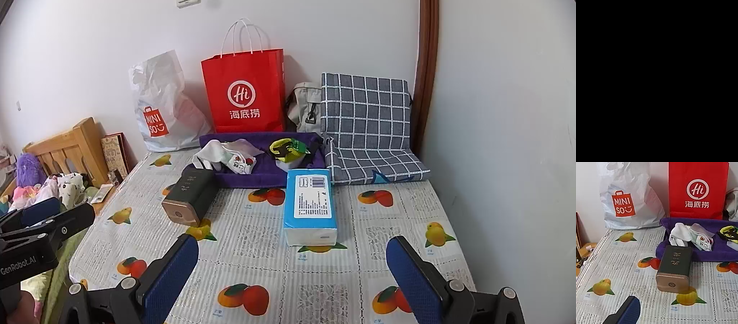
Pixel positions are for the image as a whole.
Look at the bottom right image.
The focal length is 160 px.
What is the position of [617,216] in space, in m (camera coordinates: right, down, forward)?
(-0.159, -0.105, 0.615)

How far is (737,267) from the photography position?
446 mm

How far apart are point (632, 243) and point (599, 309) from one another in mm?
281

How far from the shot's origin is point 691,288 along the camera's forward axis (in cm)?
40.7

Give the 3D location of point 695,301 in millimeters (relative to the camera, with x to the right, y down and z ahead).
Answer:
(91, 146, 373)

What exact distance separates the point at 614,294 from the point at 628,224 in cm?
31.0

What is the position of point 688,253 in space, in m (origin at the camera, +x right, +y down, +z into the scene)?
(0.085, 0.027, 0.429)

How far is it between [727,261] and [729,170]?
43.3 cm

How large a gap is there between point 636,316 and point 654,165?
26.99 inches

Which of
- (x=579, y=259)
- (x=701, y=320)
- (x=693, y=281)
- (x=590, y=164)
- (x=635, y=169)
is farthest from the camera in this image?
(x=579, y=259)

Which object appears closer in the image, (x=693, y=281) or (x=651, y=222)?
(x=693, y=281)

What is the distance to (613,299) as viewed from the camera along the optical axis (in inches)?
15.72

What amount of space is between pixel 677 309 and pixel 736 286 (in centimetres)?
17.9

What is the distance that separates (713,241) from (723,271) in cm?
12.9

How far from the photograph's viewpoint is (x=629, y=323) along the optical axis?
0.309ft

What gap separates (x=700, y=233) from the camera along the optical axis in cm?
51.9

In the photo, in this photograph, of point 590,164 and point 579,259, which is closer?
point 590,164

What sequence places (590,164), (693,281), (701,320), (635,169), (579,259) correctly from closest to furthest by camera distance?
(701,320), (693,281), (635,169), (590,164), (579,259)

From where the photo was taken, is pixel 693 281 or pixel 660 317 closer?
pixel 660 317

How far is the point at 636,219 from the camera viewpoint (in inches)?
24.23

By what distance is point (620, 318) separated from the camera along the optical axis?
0.086 metres

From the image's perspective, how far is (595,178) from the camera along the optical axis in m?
0.731

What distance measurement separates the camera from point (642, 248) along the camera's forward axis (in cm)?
56.1
